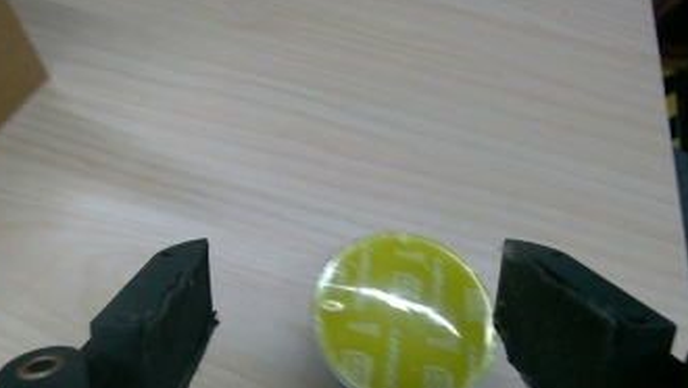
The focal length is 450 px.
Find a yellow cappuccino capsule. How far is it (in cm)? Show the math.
Location: (401, 307)
Endpoints: (315, 322), (490, 322)
Size in pixels = 490 - 315 = 175 px
True size: about 4.9 cm
Distance from the camera = focal length * true size / size in pixels = 450 * 4.9 / 175 = 12.6 cm
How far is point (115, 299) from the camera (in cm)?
7.5
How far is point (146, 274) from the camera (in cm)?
8.4
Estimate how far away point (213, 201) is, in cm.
18.8
